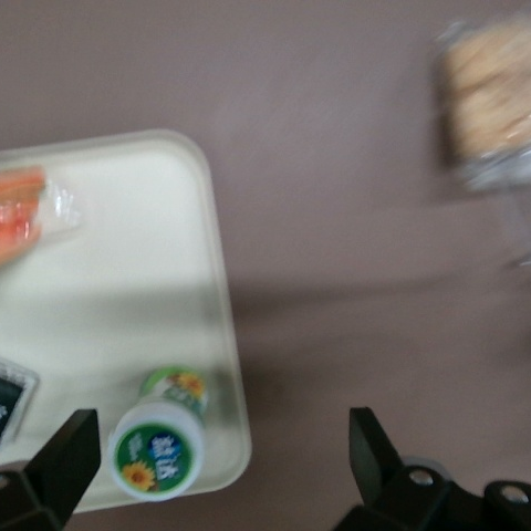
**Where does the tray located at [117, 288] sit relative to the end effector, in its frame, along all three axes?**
92 mm left, 16 mm up, 162 mm forward.

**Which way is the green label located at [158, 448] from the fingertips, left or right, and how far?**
40 mm left.

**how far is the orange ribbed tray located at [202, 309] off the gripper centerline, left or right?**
This image doesn't seem to have an orange ribbed tray in it.

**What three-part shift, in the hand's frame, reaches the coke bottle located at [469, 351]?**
I can't spot any coke bottle.

